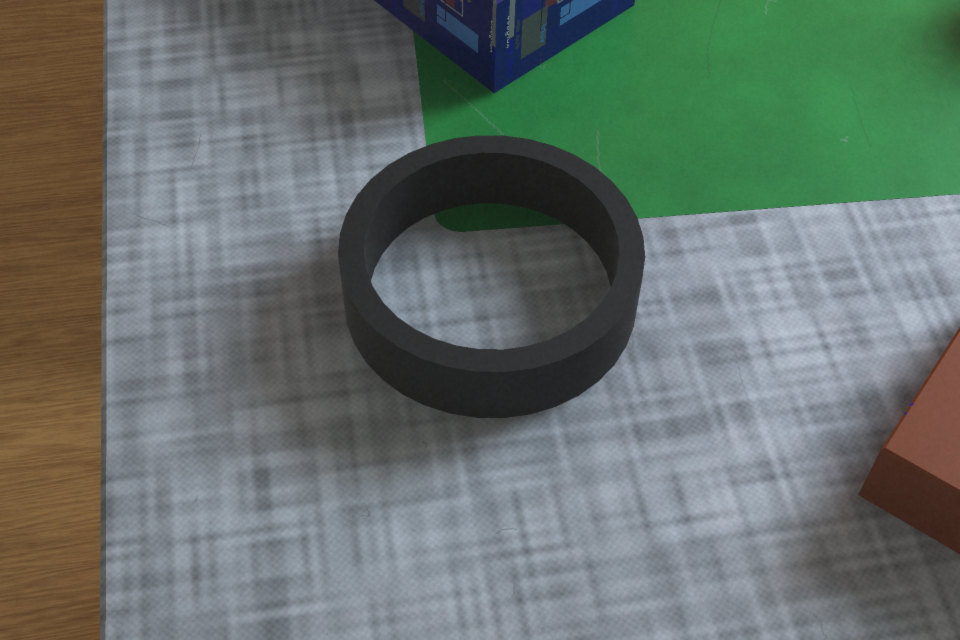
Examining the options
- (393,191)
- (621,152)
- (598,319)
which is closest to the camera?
(598,319)

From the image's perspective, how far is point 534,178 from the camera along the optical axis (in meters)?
0.413

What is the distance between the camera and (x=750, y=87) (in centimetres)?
46.1

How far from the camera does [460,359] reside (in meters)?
0.360

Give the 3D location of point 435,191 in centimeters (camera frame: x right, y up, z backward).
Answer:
(-1.4, 4.1, -41.6)

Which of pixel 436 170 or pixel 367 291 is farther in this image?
pixel 436 170

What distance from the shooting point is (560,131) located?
44.7cm

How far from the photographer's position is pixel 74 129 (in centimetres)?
173.3

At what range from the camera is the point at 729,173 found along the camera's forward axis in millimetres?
436

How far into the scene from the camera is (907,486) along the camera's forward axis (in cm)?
34.6

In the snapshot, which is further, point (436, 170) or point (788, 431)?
point (436, 170)

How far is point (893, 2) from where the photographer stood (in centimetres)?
48.9

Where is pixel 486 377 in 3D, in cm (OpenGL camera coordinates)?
(0.2, -1.6, -36.0)

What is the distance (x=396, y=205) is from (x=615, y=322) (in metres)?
0.083

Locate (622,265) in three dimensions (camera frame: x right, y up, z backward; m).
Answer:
(0.042, 0.016, -0.381)

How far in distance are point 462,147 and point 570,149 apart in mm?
49

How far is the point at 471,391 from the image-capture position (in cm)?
36.7

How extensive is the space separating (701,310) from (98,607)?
107.7 centimetres

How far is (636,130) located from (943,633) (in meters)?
0.195

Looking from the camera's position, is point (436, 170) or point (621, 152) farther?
point (621, 152)

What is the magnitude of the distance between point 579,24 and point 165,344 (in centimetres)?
19.0

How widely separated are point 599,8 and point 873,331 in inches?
6.21

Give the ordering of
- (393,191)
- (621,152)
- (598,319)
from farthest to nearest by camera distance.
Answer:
(621,152) > (393,191) > (598,319)
